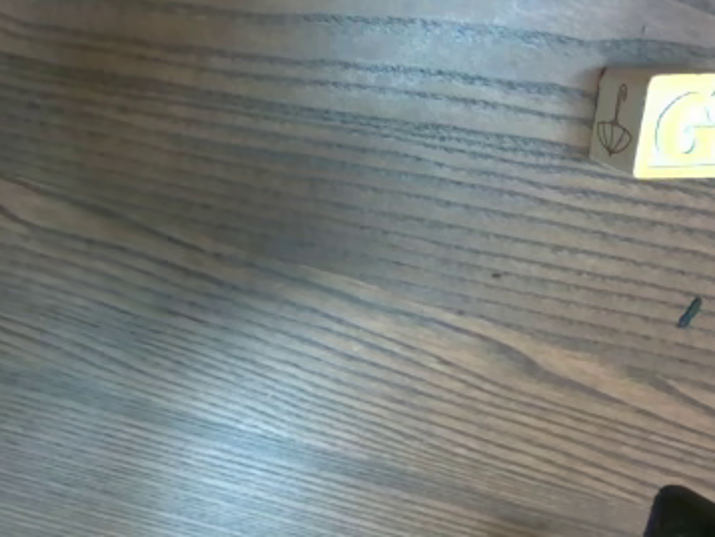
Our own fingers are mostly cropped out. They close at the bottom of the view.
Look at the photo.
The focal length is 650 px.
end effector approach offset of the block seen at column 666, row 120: 5 in
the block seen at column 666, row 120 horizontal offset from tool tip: 4 in to the right
